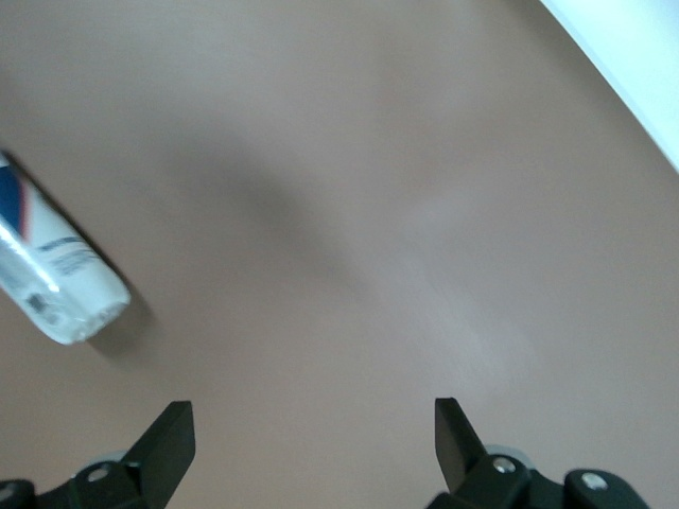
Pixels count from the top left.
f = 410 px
Along the camera's viewing axis, the can @ x=54, y=287 is 0.340m out.
The distance between the camera and the spot at pixel x=433, y=27 comes out to 0.399m.
Going straight from the can @ x=54, y=287 to the spot at pixel x=25, y=39 covers 0.260m.
Relative to the camera, the spot at pixel x=72, y=145 sits at a depth of 0.411m.
The estimated distance from the spot at pixel x=27, y=431 to the spot at pixel x=52, y=322 is 0.176m.
The Euclidean distance from the spot at pixel x=72, y=145 to the spot at pixel x=335, y=89 measures 0.271m.
From the lens, the spot at pixel x=128, y=268 is about 0.417m away.
